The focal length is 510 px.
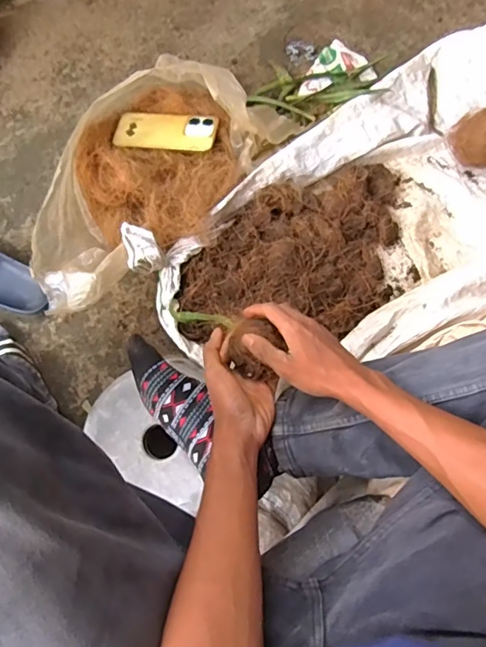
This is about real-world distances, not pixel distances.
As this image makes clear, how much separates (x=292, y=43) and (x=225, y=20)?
0.454 ft

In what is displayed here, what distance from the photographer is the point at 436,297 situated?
69.6 centimetres

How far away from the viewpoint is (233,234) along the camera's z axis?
79.1cm

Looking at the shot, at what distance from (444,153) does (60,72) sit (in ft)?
2.365

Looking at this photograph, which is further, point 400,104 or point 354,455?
point 400,104

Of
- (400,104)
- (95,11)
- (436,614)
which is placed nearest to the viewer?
(436,614)

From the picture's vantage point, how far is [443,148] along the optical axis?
34.31 inches

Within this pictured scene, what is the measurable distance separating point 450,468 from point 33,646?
1.122ft

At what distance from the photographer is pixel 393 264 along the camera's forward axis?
0.828 metres

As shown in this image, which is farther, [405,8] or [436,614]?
[405,8]

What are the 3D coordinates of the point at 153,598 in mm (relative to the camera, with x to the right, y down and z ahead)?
(-66, 203, 382)

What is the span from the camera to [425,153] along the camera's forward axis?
87.7 centimetres

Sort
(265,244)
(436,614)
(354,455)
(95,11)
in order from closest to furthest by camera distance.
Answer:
1. (436,614)
2. (354,455)
3. (265,244)
4. (95,11)

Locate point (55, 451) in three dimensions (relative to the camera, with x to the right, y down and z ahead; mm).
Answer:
(-128, 87, 348)

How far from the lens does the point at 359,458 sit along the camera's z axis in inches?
21.32

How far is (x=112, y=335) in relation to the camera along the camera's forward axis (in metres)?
0.805

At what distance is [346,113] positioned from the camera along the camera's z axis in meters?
0.839

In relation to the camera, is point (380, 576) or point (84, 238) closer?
point (380, 576)

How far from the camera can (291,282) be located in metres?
0.759

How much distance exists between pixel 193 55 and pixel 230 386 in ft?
2.370

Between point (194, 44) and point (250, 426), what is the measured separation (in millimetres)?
780

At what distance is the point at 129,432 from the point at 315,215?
1.387 ft

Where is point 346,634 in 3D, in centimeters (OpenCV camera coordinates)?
(8.2, 24.4, 41.0)
